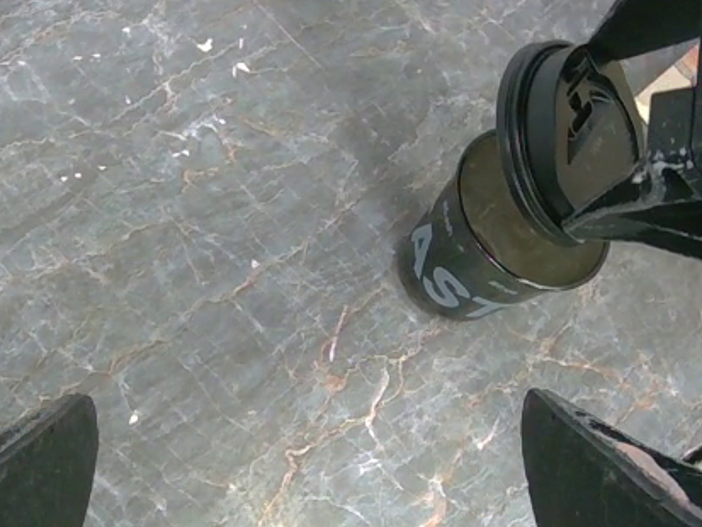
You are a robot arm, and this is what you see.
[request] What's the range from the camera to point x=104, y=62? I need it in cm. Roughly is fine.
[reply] 42 cm
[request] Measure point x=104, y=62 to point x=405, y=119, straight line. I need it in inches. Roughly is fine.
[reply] 7 in
